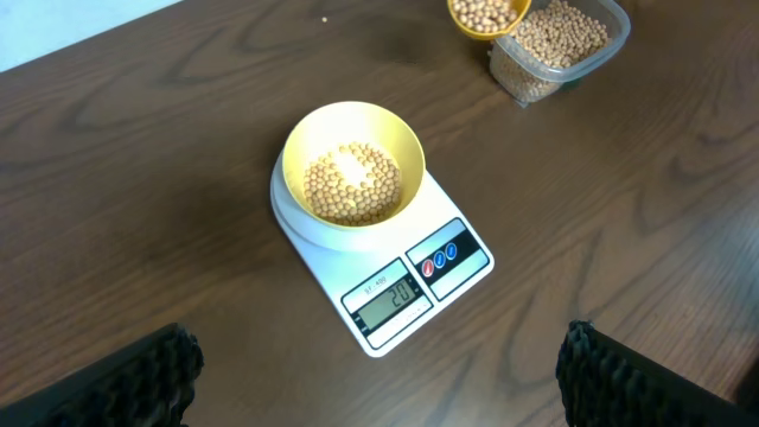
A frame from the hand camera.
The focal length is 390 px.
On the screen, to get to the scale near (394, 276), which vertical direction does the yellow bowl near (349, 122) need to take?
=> down
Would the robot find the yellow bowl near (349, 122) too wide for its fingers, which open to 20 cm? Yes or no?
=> No.
